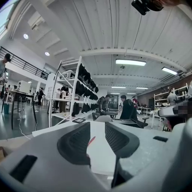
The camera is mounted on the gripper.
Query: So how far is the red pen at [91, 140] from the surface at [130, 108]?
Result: They're about 3.5 ft apart.
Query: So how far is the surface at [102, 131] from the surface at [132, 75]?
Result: They're about 12.4 ft apart.
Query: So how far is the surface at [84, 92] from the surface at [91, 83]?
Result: They're about 2.4 ft apart.
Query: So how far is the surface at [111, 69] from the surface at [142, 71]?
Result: They're about 5.7 ft apart.
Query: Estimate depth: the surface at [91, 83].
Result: Close to 6.1 ft.
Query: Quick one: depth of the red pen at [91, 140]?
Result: About 1.0 ft.
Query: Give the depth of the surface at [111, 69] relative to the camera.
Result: It's 9.0 ft away.
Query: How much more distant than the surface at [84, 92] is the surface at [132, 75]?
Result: by 6.0 ft
